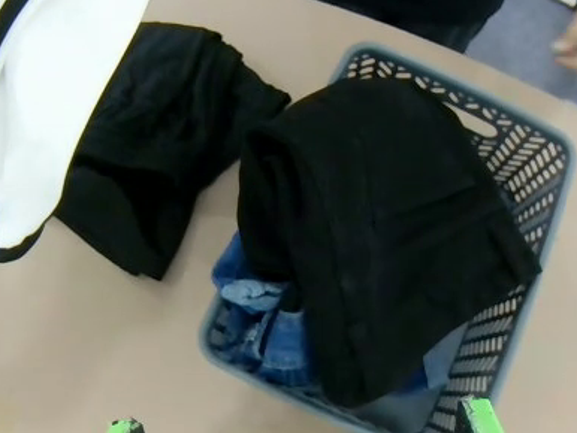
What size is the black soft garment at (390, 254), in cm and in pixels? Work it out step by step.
Physical span ≈ 20.0 cm
Opposite edges: (300, 100), (440, 339)
Span in the image = √((440 − 300)² + (339 − 100)²) = 277 px
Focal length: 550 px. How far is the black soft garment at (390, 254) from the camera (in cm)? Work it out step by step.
Distance from the camera = focal length × physical span ÷ span in the image = 550 × 20.0 ÷ 277 = 39.7 cm
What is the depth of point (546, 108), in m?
0.585
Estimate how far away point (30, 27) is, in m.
0.206
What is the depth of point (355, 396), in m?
0.362
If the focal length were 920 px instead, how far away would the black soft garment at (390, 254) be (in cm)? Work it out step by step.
Distance from the camera = focal length × physical span ÷ span in the image = 920 × 20.0 ÷ 277 = 66.4 cm
